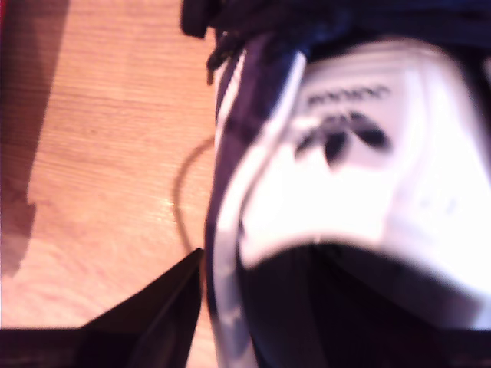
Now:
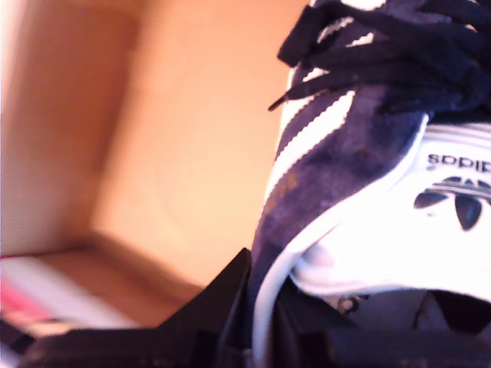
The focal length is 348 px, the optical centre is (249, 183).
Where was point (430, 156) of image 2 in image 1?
moved
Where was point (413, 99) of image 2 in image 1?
moved
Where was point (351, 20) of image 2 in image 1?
out of view
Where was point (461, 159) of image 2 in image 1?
moved
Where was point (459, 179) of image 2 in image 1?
moved
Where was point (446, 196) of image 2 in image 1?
moved
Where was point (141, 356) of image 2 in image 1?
on the gripper
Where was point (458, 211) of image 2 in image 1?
moved
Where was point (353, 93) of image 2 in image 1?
moved
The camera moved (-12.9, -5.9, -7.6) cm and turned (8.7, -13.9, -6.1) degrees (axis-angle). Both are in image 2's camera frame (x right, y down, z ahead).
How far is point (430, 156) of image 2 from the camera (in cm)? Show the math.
In image 1: it moved, so can't triangulate
Estimated depth ≈ 7.6 cm
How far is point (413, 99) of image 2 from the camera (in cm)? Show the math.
In image 1: it moved, so can't triangulate
Estimated depth ≈ 7.8 cm
